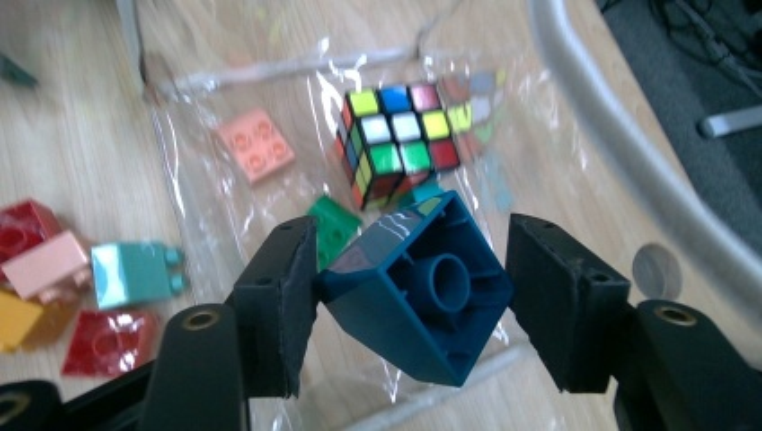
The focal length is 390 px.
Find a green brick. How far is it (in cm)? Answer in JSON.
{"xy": [333, 223], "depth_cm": 23.7}
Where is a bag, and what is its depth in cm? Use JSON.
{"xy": [202, 203], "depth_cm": 24.1}
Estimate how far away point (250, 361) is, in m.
0.069
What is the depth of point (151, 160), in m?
0.241
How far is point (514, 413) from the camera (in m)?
0.257
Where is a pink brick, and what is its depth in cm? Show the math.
Location: (256, 142)
Endpoints: (240, 117), (275, 172)
Size in pixels = sqrt((275 - 240)^2 + (172 - 117)^2) = 65 px
Physical size ≈ 4.0 cm
Depth = focal length * physical size / size in pixels = 390 * 4.0 / 65 = 24.0 cm
